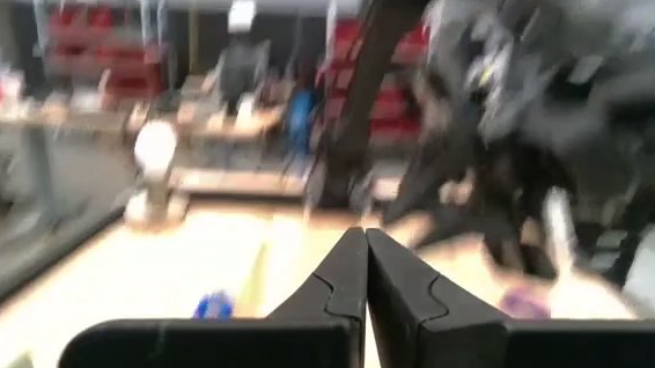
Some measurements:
> How far is the spot at 182,197 from me, looking through this camera in cm?
70.9 cm
> Compute the depth of the spot at 630,116 in camera coordinates. Answer in cm.
21.9 cm
> Depth to the spot at 193,54, please. Answer in cm.
406.8 cm
> What's the straight distance from the spot at 197,151 over to the spot at 182,197 in cm?
281.8 cm
> Checking: how far is the spot at 5,303 from my camera right now in cm?
41.5 cm
